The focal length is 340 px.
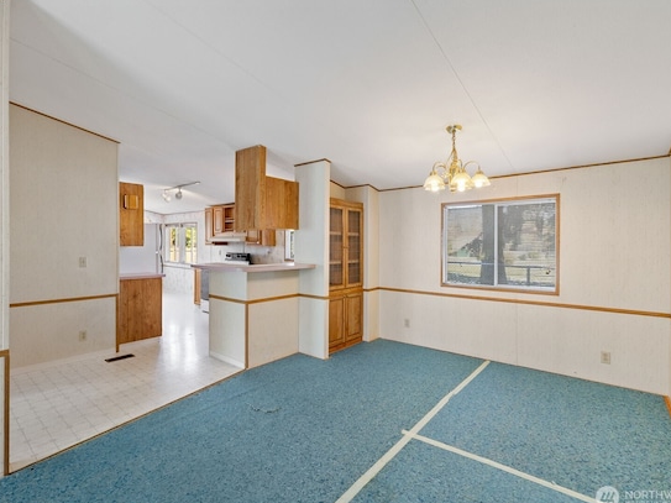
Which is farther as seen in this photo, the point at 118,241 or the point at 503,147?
the point at 118,241

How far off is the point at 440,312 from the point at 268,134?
3224 mm

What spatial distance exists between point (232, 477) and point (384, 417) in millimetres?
1314

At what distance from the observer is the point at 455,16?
5.79 feet

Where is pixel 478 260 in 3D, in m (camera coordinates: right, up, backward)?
(1.87, -0.11, -4.58)

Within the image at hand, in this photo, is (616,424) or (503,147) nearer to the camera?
(616,424)

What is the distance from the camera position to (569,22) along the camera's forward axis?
5.79ft

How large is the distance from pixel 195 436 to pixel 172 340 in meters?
2.74

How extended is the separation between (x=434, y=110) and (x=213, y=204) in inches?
239

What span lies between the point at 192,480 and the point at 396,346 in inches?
132

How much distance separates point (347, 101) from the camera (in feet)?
8.89

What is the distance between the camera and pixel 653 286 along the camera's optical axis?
11.6 ft

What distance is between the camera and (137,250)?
5.15 meters

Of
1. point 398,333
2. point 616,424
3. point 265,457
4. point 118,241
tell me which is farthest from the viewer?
point 398,333

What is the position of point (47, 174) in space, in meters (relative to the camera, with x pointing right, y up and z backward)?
(-3.16, 0.84, -3.50)

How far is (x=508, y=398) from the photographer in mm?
3271

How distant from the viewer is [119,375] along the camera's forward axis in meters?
3.45

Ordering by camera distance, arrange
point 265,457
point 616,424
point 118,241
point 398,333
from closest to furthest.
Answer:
point 265,457, point 616,424, point 118,241, point 398,333

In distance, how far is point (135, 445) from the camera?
7.44 feet

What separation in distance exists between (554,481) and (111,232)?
488 centimetres

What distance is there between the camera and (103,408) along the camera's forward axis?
2733 mm

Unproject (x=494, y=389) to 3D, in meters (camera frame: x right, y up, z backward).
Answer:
(1.56, -1.37, -3.46)

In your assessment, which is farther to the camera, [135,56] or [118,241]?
[118,241]
